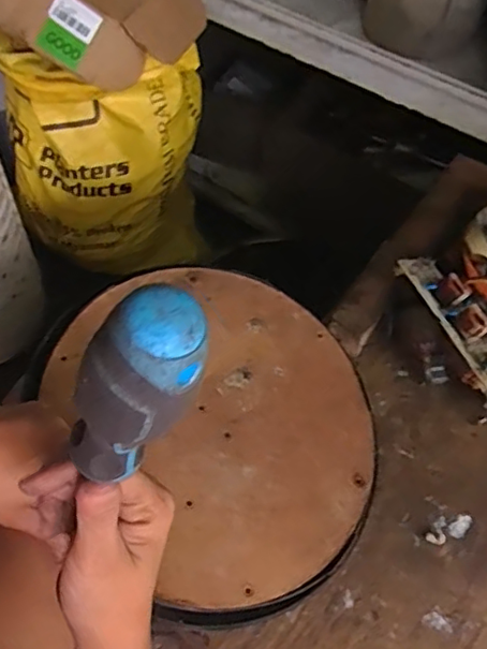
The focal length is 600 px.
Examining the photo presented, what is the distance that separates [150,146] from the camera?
833 millimetres

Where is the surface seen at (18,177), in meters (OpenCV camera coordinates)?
(-0.363, -0.234, 0.956)

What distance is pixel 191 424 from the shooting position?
46.5cm

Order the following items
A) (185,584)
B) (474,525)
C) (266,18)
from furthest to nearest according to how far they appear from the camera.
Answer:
(266,18) > (474,525) > (185,584)

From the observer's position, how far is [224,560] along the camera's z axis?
1.406 ft

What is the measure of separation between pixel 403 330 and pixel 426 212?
0.497 feet

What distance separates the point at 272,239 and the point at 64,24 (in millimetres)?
452

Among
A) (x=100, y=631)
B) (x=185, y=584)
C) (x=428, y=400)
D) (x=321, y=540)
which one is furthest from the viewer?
(x=428, y=400)

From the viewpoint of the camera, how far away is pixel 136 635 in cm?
30.0

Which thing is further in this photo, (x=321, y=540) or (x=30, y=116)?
(x=30, y=116)

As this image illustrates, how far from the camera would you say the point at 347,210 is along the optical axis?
940 millimetres

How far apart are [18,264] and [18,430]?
51.3cm

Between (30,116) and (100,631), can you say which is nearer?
(100,631)

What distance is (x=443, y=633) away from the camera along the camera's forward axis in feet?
1.59

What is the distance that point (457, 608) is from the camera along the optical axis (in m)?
0.49

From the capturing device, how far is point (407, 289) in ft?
2.01

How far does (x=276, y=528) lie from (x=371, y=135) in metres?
0.63

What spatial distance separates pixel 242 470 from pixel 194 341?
0.33 m

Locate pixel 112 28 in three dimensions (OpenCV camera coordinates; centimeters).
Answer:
(-14.2, -31.1, 65.1)

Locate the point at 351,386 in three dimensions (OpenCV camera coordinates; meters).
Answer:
(0.090, 0.055, 0.526)

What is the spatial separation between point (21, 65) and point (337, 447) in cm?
60.0

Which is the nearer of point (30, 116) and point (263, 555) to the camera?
point (263, 555)

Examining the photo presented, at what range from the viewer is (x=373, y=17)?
729 mm
